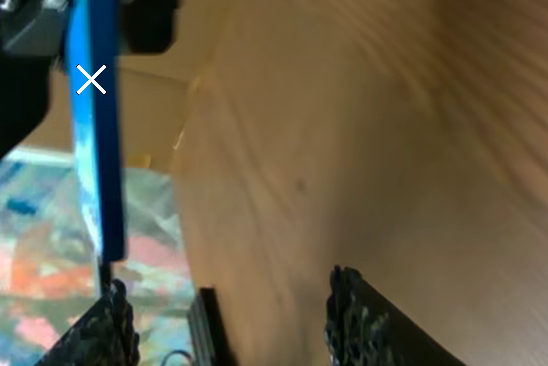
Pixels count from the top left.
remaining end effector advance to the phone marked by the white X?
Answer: 1.5 inches more.
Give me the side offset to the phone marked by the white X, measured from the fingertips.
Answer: Roughly 1.2 inches left.
